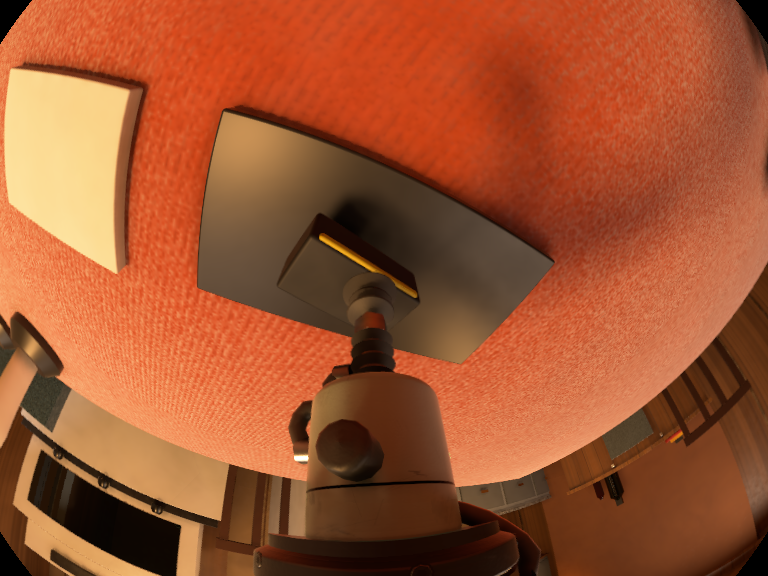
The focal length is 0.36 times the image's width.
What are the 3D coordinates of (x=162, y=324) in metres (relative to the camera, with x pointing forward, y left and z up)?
(0.209, 0.221, -0.036)

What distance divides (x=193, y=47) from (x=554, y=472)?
434.1cm

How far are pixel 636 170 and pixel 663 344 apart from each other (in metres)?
0.459

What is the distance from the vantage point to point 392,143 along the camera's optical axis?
136mm

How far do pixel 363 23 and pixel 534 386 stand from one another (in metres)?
0.421

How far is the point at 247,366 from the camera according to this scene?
0.252 metres

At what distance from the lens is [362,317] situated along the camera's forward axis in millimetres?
107

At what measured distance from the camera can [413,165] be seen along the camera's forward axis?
14.5 cm

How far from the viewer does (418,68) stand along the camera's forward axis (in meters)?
0.110

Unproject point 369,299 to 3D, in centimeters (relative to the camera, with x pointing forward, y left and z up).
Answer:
(10.9, 0.6, -0.5)

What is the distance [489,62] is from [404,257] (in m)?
0.130

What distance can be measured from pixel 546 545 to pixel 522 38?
4.885 m

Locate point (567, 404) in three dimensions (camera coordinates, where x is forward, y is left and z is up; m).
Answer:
(0.403, -0.345, -0.219)

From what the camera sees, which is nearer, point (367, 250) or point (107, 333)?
point (367, 250)

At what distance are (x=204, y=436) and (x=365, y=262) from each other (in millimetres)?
538

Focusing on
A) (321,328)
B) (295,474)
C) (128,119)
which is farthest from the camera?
(295,474)

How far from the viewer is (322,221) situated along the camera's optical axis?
4.66 inches

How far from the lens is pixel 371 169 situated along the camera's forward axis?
134mm

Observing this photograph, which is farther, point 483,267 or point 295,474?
point 295,474

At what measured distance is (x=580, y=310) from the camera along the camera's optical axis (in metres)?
0.235

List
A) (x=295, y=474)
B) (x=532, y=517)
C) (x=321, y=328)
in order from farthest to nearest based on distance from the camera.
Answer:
(x=532, y=517), (x=295, y=474), (x=321, y=328)

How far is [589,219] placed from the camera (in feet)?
0.557

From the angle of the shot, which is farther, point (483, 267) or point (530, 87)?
point (483, 267)
